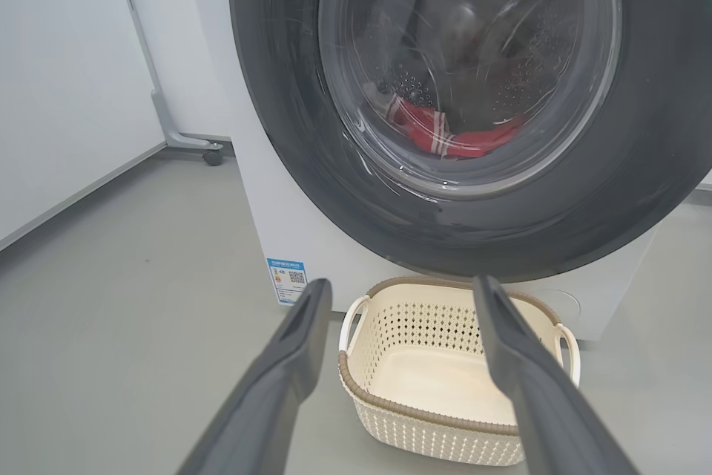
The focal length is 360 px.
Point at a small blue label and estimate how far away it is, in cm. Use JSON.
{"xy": [289, 277], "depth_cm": 62.4}
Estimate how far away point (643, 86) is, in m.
0.34
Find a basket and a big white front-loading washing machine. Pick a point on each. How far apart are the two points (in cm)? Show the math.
Basket: pixel (431, 333), depth ~ 60.5 cm
Big white front-loading washing machine: pixel (487, 109), depth ~ 48.0 cm
Difference across the image ~ 33.2 cm
Depth difference = 60.5 - 48.0 = 12.5 cm
Total distance = sqrt(difference across the image**2 + depth difference**2) = sqrt(33.2**2 + 12.5**2) = 35.5 cm
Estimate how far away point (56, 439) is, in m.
0.48
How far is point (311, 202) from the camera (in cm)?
52.2
